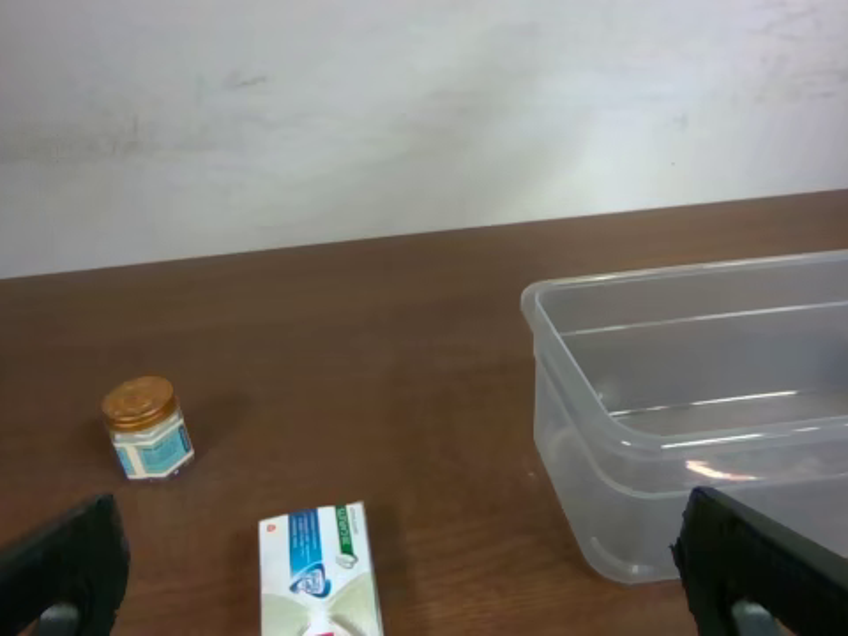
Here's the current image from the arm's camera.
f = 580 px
Turn this photo upside down. Is the gripper then to the right or left of the jar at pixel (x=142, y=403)? left
Is the container at pixel (x=734, y=373) closer to the image's right edge than to its left edge? yes
Pushed sideways the short way to the frame's border, which border does the container at pixel (x=734, y=373) hit, right or left? right
To drag the jar away from the centre of the photo, which way should it be pulled, right or left? left
